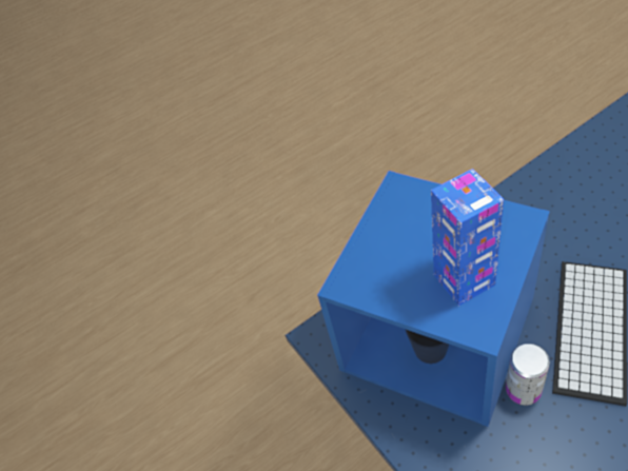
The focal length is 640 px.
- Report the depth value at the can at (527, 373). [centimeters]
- 106.8 cm.
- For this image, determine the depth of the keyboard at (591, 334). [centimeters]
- 120.6 cm.
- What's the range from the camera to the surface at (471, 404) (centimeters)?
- 116.4 cm.
